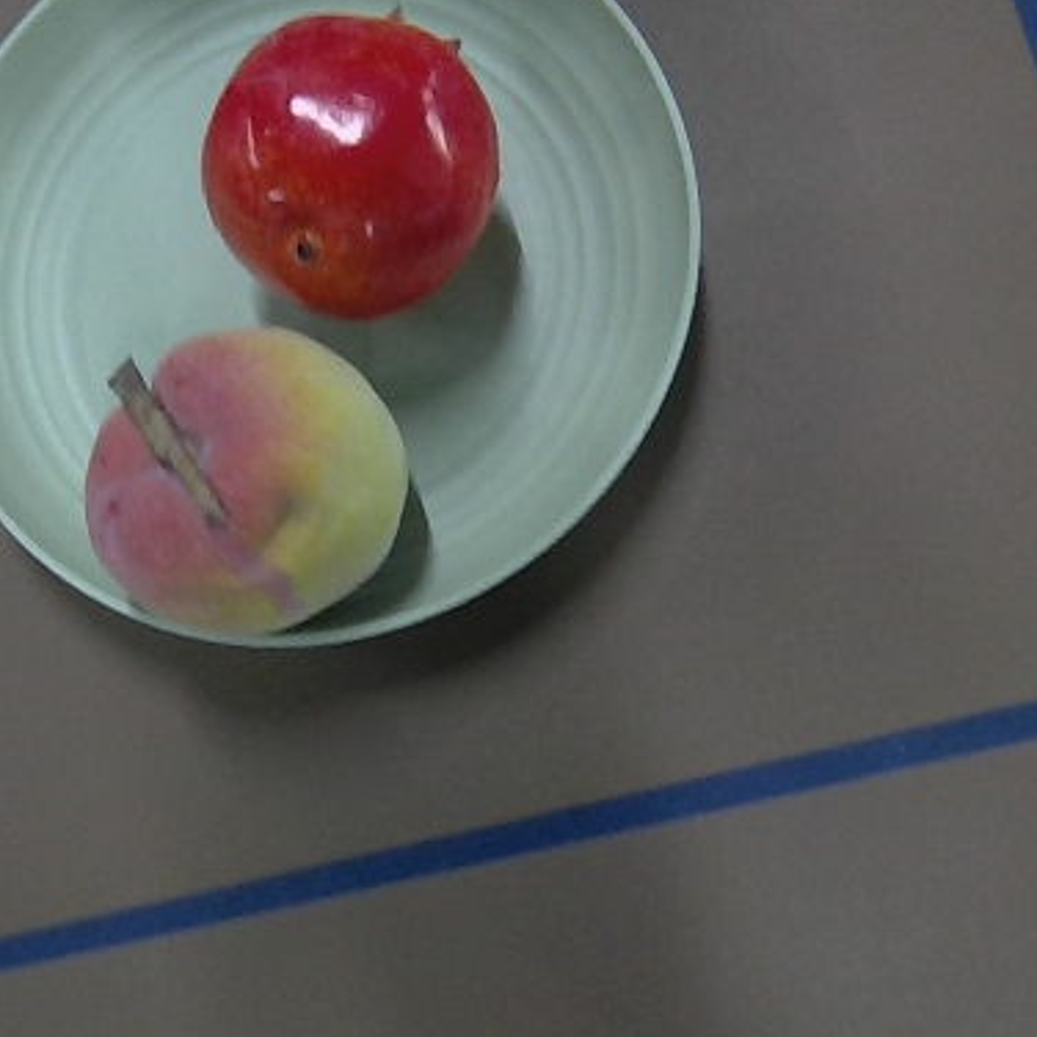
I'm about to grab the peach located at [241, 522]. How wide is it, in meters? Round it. 0.08 meters
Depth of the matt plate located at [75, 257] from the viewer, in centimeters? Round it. 39 centimeters
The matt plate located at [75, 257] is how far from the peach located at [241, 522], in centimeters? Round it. 14 centimeters
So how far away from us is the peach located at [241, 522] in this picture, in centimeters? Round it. 30 centimeters
